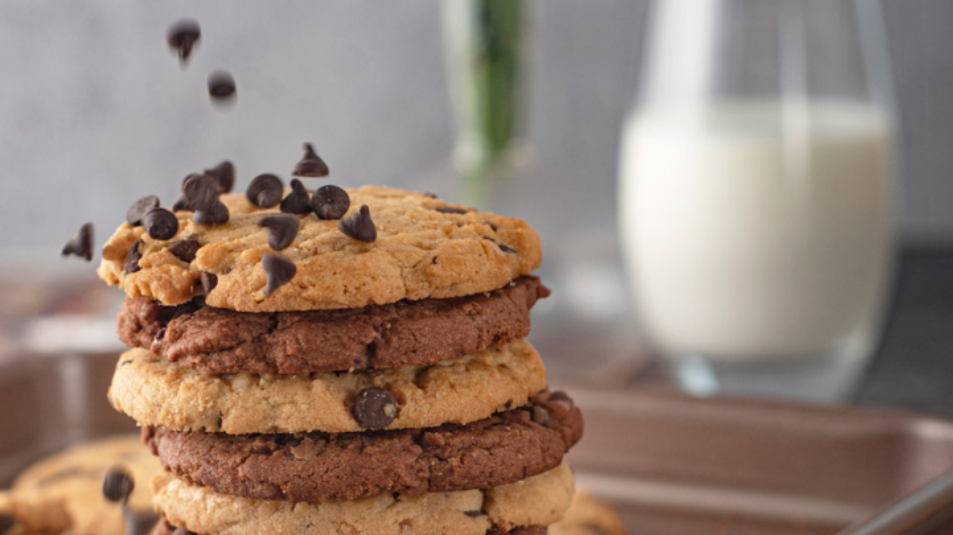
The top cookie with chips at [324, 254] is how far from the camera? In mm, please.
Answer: About 420 mm.
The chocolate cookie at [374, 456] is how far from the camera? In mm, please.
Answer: About 428 mm.
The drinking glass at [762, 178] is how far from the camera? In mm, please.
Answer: About 752 mm.
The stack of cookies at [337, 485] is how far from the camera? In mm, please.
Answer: About 427 mm.
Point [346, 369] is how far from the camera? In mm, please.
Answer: About 424 mm.
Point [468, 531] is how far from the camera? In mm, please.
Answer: About 442 mm.
